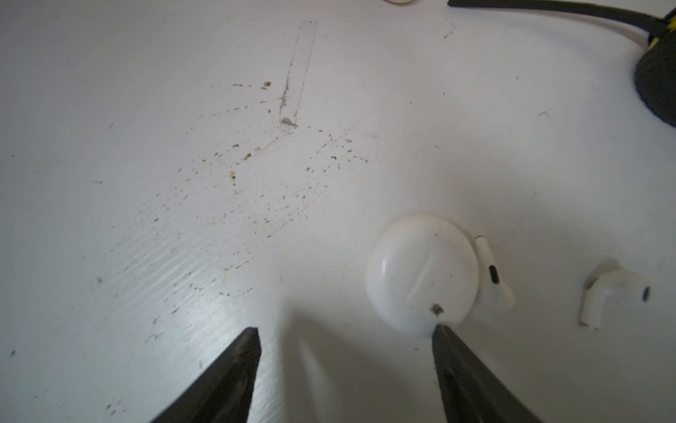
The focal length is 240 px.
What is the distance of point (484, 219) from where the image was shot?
12.9 centimetres

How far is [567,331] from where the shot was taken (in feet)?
0.37

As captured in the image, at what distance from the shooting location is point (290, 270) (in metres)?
0.12

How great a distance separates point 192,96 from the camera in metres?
0.15

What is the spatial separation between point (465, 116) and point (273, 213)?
0.420 ft

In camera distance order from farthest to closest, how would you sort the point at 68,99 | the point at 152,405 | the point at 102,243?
the point at 68,99 > the point at 102,243 > the point at 152,405

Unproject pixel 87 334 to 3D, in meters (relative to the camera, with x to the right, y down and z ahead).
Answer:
(-0.123, 0.057, 0.112)

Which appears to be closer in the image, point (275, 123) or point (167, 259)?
point (167, 259)

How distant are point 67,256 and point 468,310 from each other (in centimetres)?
20.2

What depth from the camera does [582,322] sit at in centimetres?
11.2

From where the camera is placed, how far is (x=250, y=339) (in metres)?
0.09

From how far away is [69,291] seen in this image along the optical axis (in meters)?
0.12

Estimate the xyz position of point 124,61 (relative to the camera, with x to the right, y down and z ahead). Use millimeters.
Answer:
(-152, -92, 162)

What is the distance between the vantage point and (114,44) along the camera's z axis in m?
0.17

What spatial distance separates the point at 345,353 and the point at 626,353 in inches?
5.14

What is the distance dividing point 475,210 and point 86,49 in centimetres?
27.5

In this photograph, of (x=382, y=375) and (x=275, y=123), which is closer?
(x=382, y=375)
